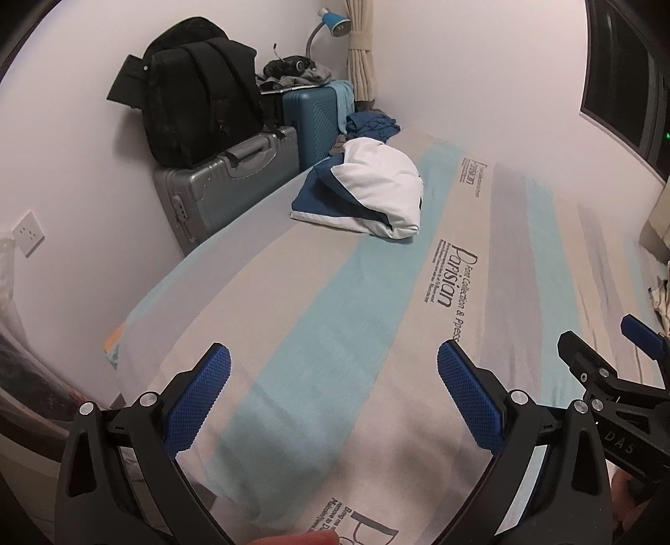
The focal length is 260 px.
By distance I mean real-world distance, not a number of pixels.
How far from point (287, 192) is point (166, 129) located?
0.383 meters

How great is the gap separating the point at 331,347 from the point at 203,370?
278mm

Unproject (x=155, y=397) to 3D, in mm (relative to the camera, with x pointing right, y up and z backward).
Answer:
(-58, -41, -64)

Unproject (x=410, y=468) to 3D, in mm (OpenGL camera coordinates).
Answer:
(94, -227, -229)

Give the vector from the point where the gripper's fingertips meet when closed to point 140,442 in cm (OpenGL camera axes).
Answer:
(-5.1, -1.1, 8.7)

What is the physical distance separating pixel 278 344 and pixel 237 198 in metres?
0.476

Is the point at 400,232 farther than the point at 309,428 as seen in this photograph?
Yes

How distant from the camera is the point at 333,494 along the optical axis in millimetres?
212

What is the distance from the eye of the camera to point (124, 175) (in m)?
0.541

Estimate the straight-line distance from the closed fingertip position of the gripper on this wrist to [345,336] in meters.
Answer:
0.241

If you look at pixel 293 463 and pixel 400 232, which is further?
pixel 400 232

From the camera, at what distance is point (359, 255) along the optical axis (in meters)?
0.489

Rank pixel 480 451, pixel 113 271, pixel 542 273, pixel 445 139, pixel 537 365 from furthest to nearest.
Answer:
pixel 445 139 → pixel 113 271 → pixel 542 273 → pixel 537 365 → pixel 480 451

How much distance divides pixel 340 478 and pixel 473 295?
36.7 centimetres

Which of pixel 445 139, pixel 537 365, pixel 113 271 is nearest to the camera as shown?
pixel 537 365

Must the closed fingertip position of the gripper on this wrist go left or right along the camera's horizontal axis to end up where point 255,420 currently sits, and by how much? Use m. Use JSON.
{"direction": "left", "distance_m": 0.094}

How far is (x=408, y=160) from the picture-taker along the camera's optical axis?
0.625m

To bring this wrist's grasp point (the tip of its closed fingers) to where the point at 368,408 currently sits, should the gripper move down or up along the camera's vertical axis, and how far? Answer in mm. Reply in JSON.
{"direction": "down", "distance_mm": 131}

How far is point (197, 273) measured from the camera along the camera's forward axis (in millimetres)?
465

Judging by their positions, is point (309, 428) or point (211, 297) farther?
point (211, 297)

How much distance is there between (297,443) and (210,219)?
22.33 inches

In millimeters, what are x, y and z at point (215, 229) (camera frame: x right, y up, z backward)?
(-311, 125, -639)

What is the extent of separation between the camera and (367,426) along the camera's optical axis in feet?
0.890

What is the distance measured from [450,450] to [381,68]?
1.304 m

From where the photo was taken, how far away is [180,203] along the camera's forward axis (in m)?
0.577

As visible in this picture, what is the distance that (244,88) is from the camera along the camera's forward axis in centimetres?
54.1

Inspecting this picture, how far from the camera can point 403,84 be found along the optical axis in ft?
2.880
